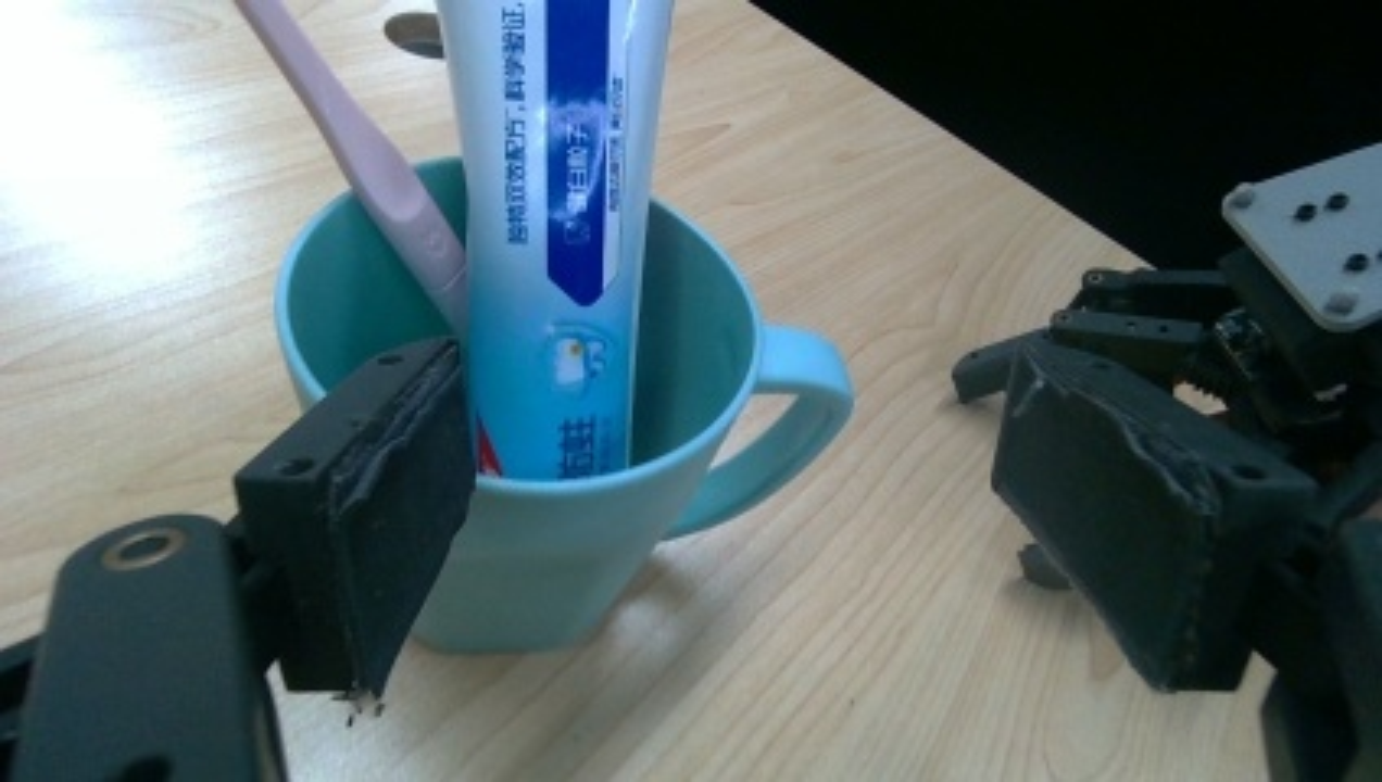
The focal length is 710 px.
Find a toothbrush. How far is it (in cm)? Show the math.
Location: (386, 184)
Opposite edges: (347, 174), (393, 144)
Size in pixels = sqrt((393 - 347)^2 + (174 - 144)^2) = 55 px
Real size: about 1.0 cm
Distance = focal length * real size / size in pixels = 710 * 1.0 / 55 = 12.9 cm
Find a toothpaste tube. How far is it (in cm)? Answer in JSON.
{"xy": [555, 60], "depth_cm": 11.4}
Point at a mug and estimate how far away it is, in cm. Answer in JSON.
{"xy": [555, 542], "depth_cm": 12.4}
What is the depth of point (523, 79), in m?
0.115
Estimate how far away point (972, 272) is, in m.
0.368
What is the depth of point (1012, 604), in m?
0.241
